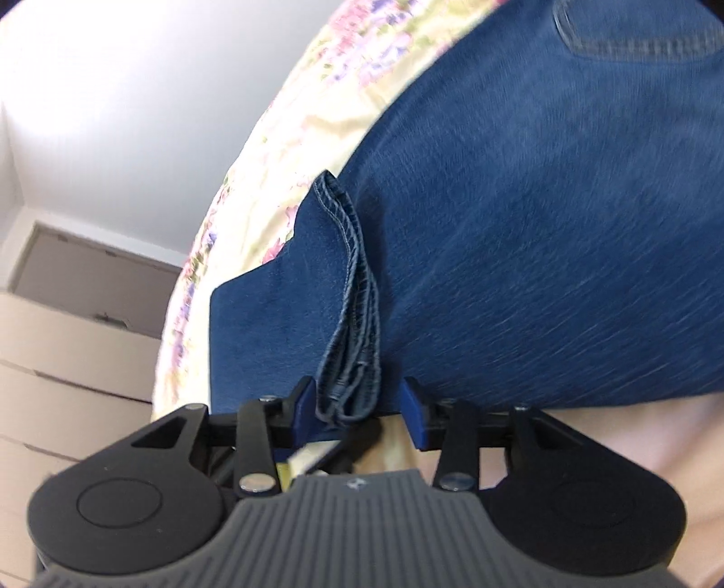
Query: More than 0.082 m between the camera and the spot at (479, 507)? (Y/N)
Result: N.
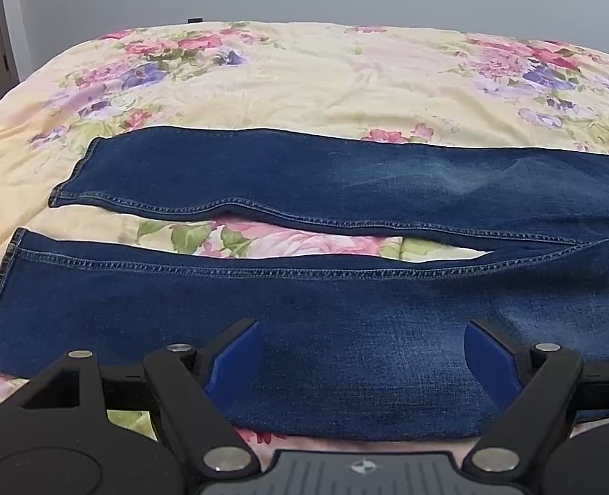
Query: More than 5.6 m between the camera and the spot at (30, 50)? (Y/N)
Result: N.
